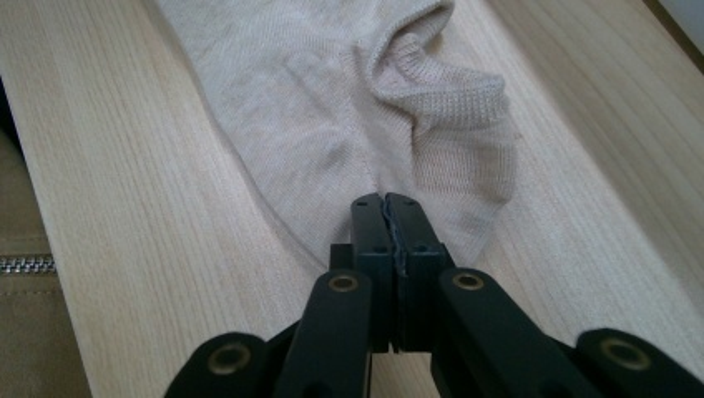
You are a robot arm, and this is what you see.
[request] What is the depth value of the cuff at 444,78? Tell me briefly.
[reply] Somewhere near 10.2 cm.
[request] What is the depth value of the sock at 347,125? Tell me briefly.
[reply] Somewhere near 10.9 cm.
[request] What is the depth value of the surface at 462,211? Tell me briefly.
[reply] Somewhere near 10.1 cm.
[request] What is the depth value of the surface at 281,274? Tell me briefly.
[reply] Somewhere near 11.5 cm.
[request] What is the depth value of the surface at 613,140? Tell me briefly.
[reply] Somewhere near 11.4 cm.
[request] What is the depth value of the surface at 163,302? Tell me briefly.
[reply] Somewhere near 11.7 cm.
[request] In this picture, how far from the camera is the surface at 445,231? Tell me briefly.
[reply] Maybe 10.0 cm.
